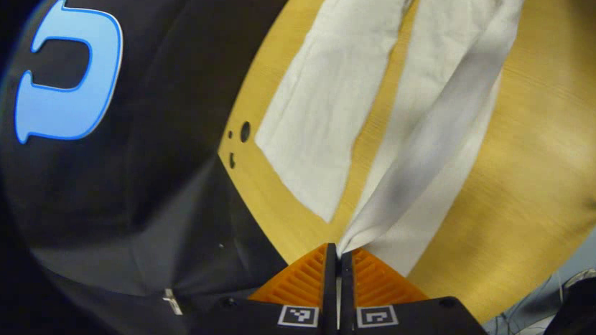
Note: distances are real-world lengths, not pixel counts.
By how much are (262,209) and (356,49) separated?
375 millimetres

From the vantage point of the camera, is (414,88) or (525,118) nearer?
(525,118)

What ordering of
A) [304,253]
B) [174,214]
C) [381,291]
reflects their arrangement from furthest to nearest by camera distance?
[174,214] > [304,253] > [381,291]

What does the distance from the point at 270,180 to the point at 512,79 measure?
1.386ft

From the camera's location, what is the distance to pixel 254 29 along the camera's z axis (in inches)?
19.18

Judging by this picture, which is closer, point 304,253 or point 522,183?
point 522,183

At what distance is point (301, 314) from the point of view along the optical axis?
71 millimetres

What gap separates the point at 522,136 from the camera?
0.418ft

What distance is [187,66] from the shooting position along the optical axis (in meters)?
0.44

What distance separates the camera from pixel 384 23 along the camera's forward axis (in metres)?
0.25

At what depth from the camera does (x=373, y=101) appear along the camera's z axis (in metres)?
0.27

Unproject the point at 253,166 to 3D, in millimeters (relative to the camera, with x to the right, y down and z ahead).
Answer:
(-98, 0, 501)

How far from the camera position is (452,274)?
17.1 cm

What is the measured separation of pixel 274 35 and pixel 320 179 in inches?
17.36

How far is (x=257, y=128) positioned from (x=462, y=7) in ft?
1.50

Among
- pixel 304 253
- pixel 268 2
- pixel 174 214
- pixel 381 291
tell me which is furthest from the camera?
pixel 174 214

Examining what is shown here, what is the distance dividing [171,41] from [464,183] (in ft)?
1.88

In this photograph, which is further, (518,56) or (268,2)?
(268,2)

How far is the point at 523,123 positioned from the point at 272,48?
541mm

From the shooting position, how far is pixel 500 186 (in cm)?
14.4

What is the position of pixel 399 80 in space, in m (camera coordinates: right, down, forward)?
(0.119, -0.117, 0.236)

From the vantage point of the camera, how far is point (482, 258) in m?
0.15

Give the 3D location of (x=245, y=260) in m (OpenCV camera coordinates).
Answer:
(-0.185, 0.347, 0.694)
